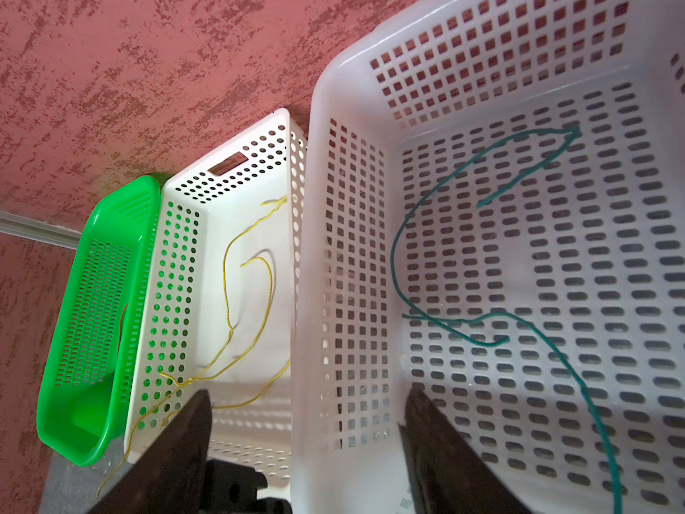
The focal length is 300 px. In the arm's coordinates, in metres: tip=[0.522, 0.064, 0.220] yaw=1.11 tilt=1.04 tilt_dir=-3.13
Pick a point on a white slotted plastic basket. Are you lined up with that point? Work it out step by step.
White slotted plastic basket: at (602, 251)
Going straight down, the gripper lands at: (454, 395)
Error right in the picture ≈ 0.111 m
Error up in the picture ≈ 0.086 m
Picture right, in the arm's axes = (cos(yaw), sin(yaw)) = (cos(1.11), sin(1.11)) = (0.445, 0.896)
Picture up, in the arm's axes = (-sin(yaw), cos(yaw)) = (-0.896, 0.445)
Move = error right × picture right + error up × picture up = 0.111 × (0.445, 0.896) + 0.086 × (-0.896, 0.445) = (-0.028, 0.138) m
New position = tip + move = (0.522, 0.064) + (-0.028, 0.138) = (0.494, 0.202) m
Distance to move = √((-0.028)² + 0.138²) = 0.141 m
Lined up (within 0.02 m)? 0.141 ≥ 0.02, so no
